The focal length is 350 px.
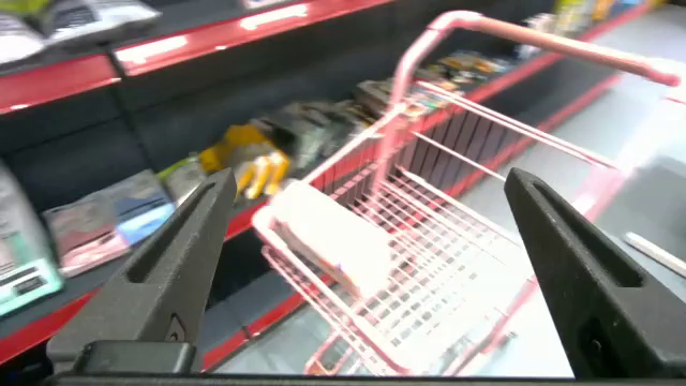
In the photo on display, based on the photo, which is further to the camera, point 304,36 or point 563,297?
point 304,36

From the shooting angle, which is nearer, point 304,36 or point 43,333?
point 43,333

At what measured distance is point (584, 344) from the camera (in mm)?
84

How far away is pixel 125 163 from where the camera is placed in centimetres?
85.5

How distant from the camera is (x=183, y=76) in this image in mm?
821

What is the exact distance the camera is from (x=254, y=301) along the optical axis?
110.7 centimetres

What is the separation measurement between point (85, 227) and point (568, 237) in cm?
93.7

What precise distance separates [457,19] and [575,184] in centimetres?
129.6

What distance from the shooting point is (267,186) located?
86.4 centimetres

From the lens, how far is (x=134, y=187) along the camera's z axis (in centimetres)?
83.5

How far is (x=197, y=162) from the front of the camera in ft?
2.947

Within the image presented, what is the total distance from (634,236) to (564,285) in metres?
1.642

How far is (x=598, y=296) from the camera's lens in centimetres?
7.9

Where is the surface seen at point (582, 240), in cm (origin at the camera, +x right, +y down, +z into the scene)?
(6.5, 1.1, 9.4)

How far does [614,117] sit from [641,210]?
2.570ft

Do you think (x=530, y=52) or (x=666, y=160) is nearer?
(x=530, y=52)

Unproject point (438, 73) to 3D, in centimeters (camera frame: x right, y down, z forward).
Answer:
(33.0, -42.3, 118.1)

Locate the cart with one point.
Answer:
[450,214]
